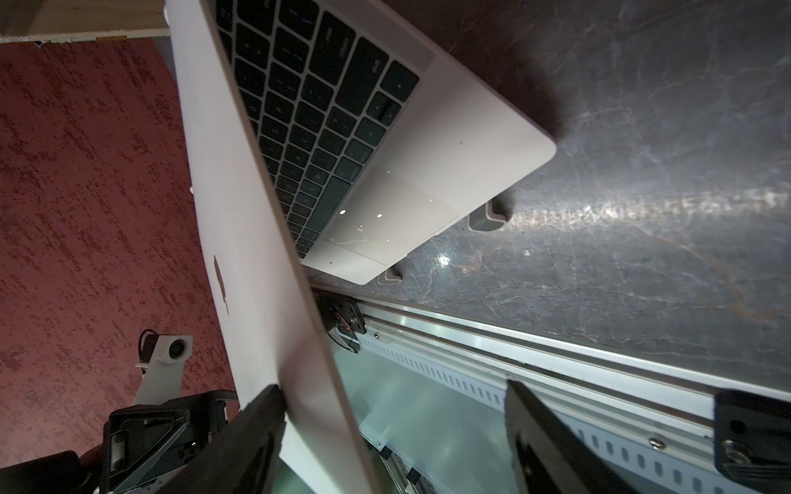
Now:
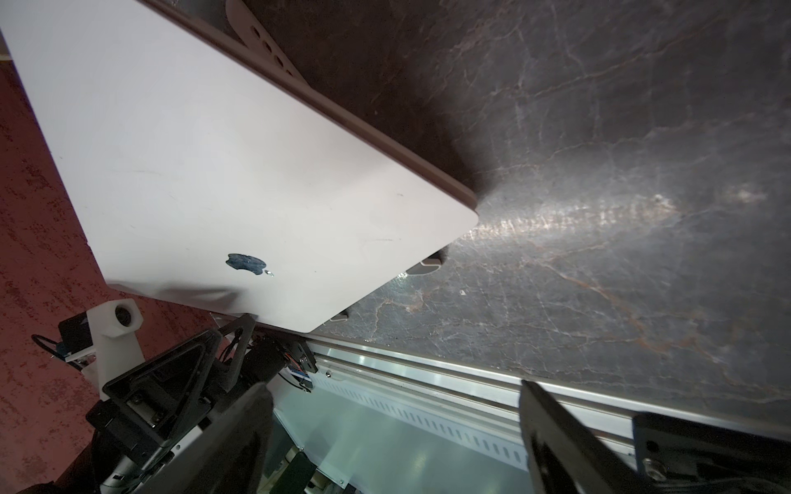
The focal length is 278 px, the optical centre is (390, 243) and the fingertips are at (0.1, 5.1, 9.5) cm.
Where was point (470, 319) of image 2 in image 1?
[532, 281]
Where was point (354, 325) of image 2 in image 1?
[407, 287]
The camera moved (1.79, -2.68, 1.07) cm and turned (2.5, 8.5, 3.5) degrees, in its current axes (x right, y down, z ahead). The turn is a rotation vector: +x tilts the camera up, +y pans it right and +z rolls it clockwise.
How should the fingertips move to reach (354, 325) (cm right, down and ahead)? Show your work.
Match in image 1: (407, 287)
Lens distortion: small, but non-square pixels can throw off triangulation
Depth by eye: about 35.4 cm
Right of the camera: about -4.6 cm
Down from the camera: about 9.7 cm
Offset = (right, down, depth) - fingertips = (-4.6, 9.7, 35.4) - (0.1, 5.1, 9.5) = (-4.7, 4.6, 25.9) cm
If I closed now, would that point be between the fingertips? no
